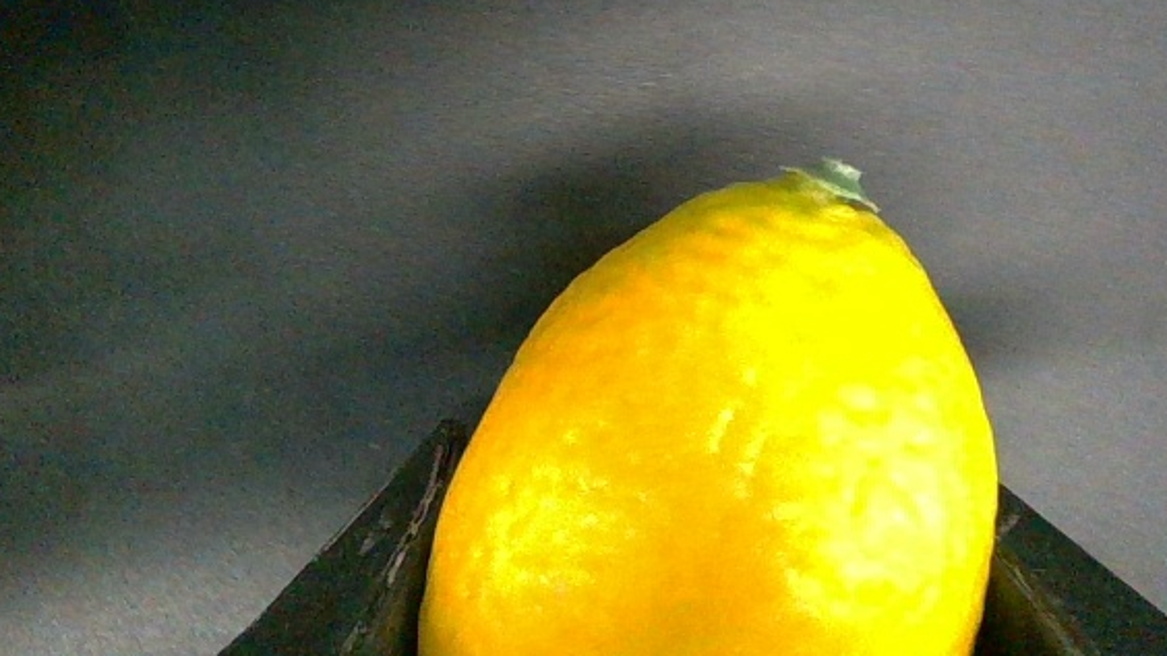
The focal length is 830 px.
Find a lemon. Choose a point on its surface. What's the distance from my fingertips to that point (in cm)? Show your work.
Where the fingertips would meet: at (667, 449), depth ≈ 10.0 cm
Lemon: at (714, 483), depth ≈ 6.3 cm
Ahead = object depth − fingertip depth = 6.3 − 10.0 = -3.7 cm
Right of the fingertips ≈ 0.1 cm
Down from the fingertips ≈ -0.6 cm
Straight-line distance = √(ahead² + right² + down²) = √((-3.7)² + 0.1² + (-0.6)²) = 3.7 cm
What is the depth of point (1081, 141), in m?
0.132
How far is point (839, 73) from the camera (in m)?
0.132
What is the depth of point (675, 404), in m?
0.065
